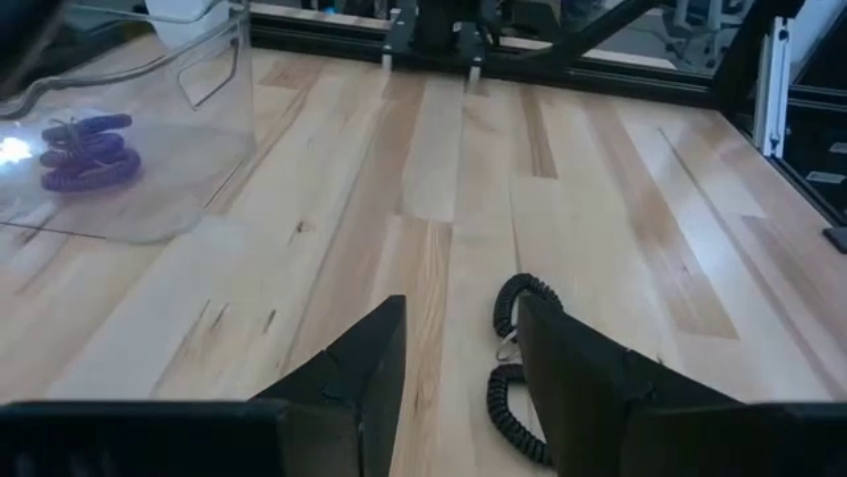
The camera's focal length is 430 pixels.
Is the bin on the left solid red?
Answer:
No, it's clear.
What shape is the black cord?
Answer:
It is a curved, tightly coiled spiral.
In the gripper's frame, what is the left/right and up/down move toward the black coil at (499, 396) in centimetres?
Answer:
Right: 2.6 centimetres, down: 8.9 centimetres.
Which way is the purple spring keychains at (88, 151) from the fingertips, left or right, and how far in centimetres?
Answer:
Left: 25.7 centimetres.
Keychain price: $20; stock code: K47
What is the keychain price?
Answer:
The keychain price is $20.
how far forward must the claw go to be level with the purple spring keychains at (88, 151)
Answer in centimetres.
Answer:
21.5 centimetres.
For this image, determine the depth of the black coil at (499, 396). Answer in centimetres.
Answer:
21.2 centimetres.
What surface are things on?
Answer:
A light wooden tabletop.
